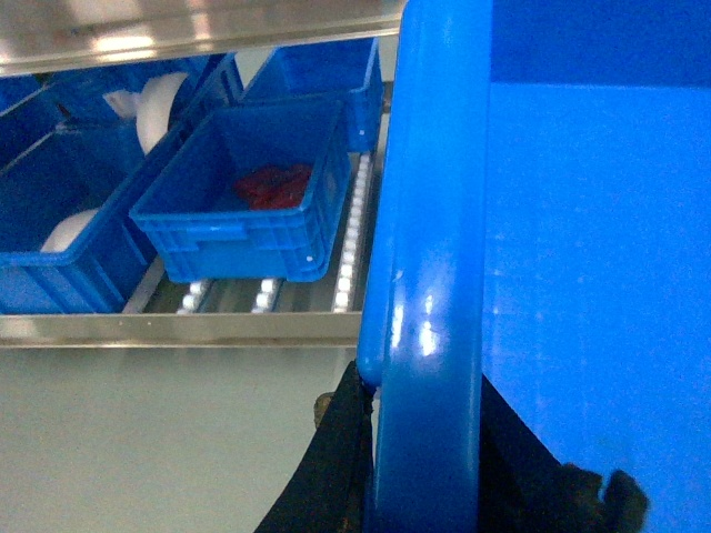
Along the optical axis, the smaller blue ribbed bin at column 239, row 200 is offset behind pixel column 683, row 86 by 80.4 centimetres.
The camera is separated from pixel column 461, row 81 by 8.5 centimetres.
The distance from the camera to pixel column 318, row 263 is 84.1 centimetres.
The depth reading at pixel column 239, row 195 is 106.9 centimetres.
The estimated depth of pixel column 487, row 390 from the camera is 7.8 centimetres.
